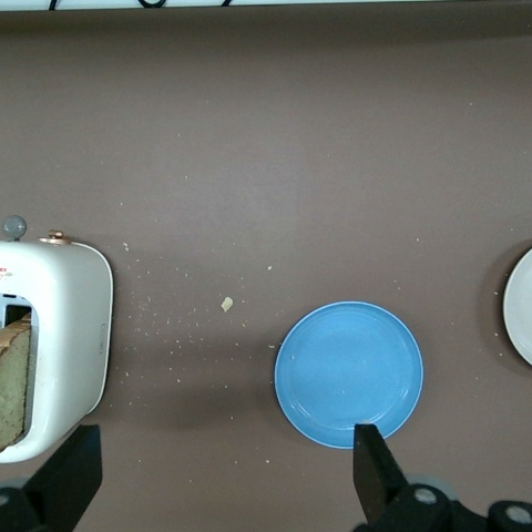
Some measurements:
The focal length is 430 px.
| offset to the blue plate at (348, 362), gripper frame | Right 136 mm, down 100 mm, forward 414 mm |
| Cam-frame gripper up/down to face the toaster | Up |
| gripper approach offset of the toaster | 262 mm |
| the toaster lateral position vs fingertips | Left 188 mm |
